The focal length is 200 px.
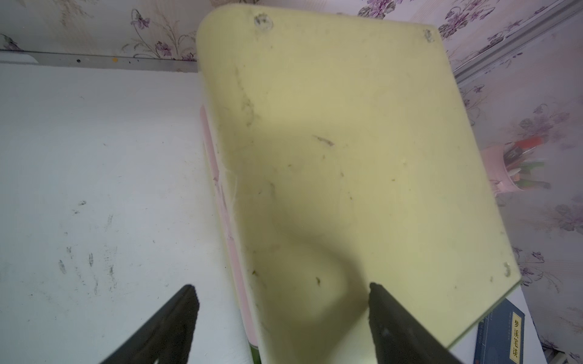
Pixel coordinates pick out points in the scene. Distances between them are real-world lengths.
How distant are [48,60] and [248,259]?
1.290 ft

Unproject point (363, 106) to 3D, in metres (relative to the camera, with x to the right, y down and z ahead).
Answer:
(0.045, -0.041, 0.123)

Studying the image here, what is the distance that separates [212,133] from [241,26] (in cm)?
5.3

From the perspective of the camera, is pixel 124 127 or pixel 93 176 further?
pixel 124 127

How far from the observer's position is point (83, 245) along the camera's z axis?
238 millimetres

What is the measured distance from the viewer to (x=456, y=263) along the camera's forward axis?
0.422ft

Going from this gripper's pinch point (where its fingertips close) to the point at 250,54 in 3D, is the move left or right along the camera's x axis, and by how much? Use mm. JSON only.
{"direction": "left", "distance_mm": 20}

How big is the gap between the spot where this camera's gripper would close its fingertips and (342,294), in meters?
0.026

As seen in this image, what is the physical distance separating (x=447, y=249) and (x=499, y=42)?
0.706 meters

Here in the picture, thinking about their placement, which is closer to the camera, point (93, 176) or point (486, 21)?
point (93, 176)

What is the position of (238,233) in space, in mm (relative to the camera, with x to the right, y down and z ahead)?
(-23, 23, 93)

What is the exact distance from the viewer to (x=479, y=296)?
0.131 m

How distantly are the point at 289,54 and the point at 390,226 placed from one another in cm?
10.5

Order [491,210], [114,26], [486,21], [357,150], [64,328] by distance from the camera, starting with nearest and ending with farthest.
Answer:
[357,150], [491,210], [64,328], [114,26], [486,21]

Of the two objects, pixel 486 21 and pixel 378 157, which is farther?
pixel 486 21

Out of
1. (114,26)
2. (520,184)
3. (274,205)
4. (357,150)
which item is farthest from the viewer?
(520,184)

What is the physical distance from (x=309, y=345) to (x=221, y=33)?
14.3 centimetres

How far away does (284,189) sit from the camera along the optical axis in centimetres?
9.7

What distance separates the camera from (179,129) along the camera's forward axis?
0.995 feet

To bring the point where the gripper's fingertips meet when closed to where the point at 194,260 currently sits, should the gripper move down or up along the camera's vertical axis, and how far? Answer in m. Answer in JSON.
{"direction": "down", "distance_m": 0.051}

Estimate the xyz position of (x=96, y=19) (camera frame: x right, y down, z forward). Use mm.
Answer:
(-233, -182, 246)

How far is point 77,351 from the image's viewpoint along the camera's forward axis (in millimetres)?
219

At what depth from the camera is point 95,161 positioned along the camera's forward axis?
25.9 cm

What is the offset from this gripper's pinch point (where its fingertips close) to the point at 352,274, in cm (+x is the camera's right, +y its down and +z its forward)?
(3.1, -0.7, 0.6)

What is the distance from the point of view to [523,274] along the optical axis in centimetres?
57.2

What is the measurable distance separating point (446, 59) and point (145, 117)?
35.4 cm

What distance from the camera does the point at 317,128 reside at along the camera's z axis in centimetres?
10.9
